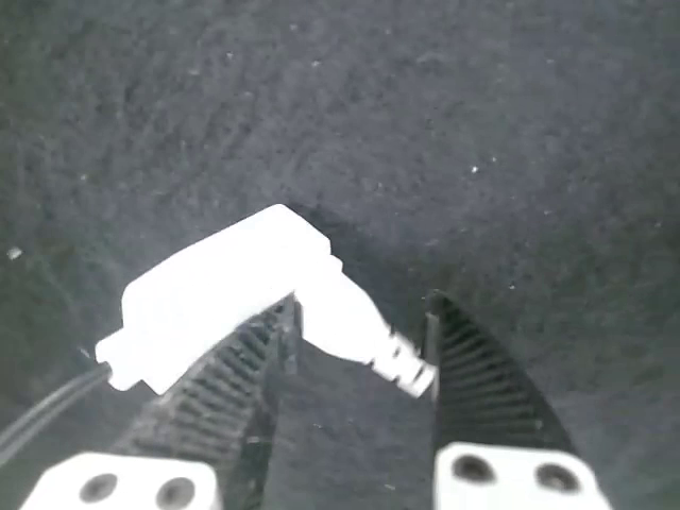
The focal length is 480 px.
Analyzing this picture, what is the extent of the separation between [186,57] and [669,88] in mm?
112

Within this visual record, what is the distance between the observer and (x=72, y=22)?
0.11 meters

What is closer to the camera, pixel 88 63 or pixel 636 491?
pixel 88 63

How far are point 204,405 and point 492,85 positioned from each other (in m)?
0.09

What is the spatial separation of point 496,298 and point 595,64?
0.06 meters

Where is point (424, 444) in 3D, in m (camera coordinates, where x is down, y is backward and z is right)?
(0.066, -0.162, 0.030)

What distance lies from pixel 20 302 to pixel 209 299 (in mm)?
61

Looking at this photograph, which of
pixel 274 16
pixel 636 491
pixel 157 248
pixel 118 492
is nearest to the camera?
pixel 118 492

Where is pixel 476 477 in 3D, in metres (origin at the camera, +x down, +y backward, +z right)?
(0.036, -0.077, 0.023)

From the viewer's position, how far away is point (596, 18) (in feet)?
0.35

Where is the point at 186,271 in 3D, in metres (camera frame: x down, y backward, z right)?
(0.006, -0.127, -0.039)

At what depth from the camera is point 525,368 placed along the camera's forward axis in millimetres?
148

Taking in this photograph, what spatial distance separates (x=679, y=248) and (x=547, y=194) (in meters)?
0.04

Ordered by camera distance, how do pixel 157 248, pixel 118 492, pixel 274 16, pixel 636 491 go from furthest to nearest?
pixel 636 491, pixel 157 248, pixel 274 16, pixel 118 492

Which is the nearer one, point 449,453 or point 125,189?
point 449,453

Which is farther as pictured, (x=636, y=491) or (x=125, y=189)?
(x=636, y=491)

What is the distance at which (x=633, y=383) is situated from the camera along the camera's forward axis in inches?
5.88

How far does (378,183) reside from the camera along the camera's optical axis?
0.407 ft

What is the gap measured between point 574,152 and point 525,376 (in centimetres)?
5.8

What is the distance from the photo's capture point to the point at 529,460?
0.08 m

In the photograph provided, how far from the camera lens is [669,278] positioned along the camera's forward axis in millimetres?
134

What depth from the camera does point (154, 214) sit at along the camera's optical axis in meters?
0.13

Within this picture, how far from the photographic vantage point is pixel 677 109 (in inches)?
4.51
